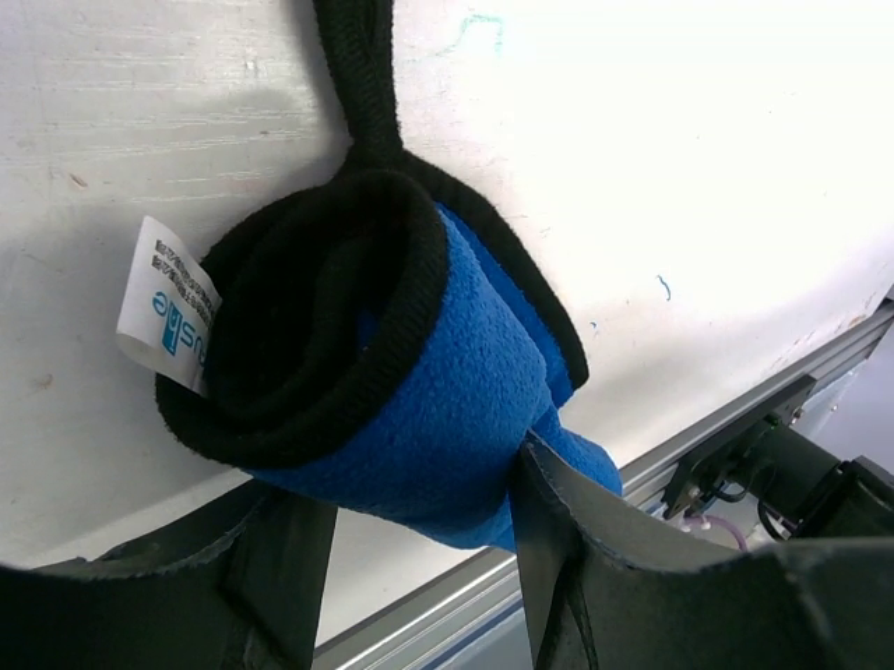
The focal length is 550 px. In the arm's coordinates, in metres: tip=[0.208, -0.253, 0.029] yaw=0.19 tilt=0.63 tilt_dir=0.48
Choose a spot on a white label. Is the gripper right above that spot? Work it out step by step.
White label: pixel (172, 300)
Going straight down, the gripper lands at: (426, 429)
Error right in the picture ≈ -0.048 m
Error up in the picture ≈ 0.059 m
Picture right, in the arm's axes = (cos(yaw), sin(yaw)) = (cos(0.19), sin(0.19)) = (0.982, 0.189)
Picture up, in the arm's axes = (-sin(yaw), cos(yaw)) = (-0.189, 0.982)
Move = error right * picture right + error up * picture up = -0.048 * (0.982, 0.189) + 0.059 * (-0.189, 0.982) = (-0.058, 0.049) m
Goal = tip + move = (0.208, -0.253) + (-0.058, 0.049) = (0.150, -0.204) m
Length of the move = sqrt((-0.058)^2 + 0.049^2) = 0.076 m
Lined up (within 0.02 m)? 0.076 >= 0.02, so no
